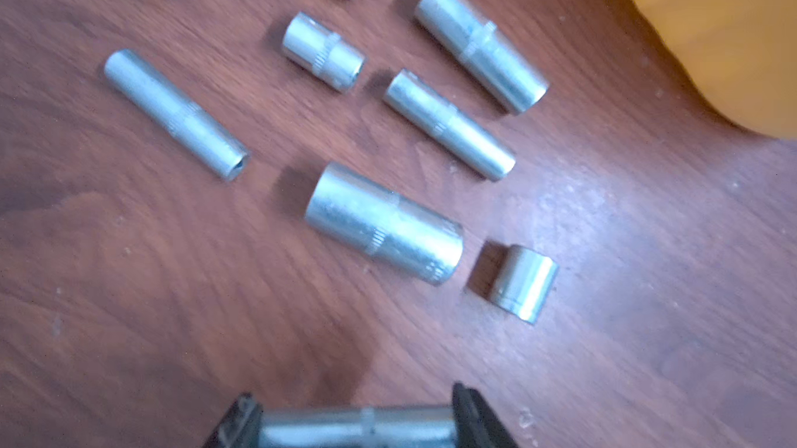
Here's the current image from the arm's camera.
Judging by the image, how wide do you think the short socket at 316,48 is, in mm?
14 mm.
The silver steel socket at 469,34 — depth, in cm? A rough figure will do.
13 cm.
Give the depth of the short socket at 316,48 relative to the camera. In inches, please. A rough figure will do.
5 in.
